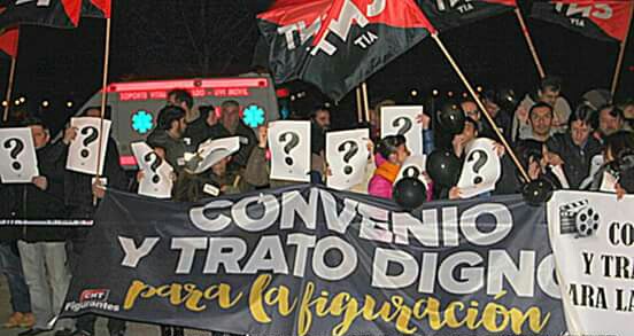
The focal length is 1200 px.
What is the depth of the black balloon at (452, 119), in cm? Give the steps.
Opposite edges: (451, 101), (451, 133)
Actual span ≈ 29.6 cm
Span in the image = 133 - 101 = 32 px
Depth = focal length * actual span / span in the image = 1200 * 29.6 / 32 = 1110.0 cm
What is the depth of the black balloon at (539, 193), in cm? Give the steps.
Opposite edges: (522, 190), (553, 190)
Actual span ≈ 24.1 cm
Span in the image = 553 - 522 = 31 px
Depth = focal length * actual span / span in the image = 1200 * 24.1 / 31 = 932.9 cm
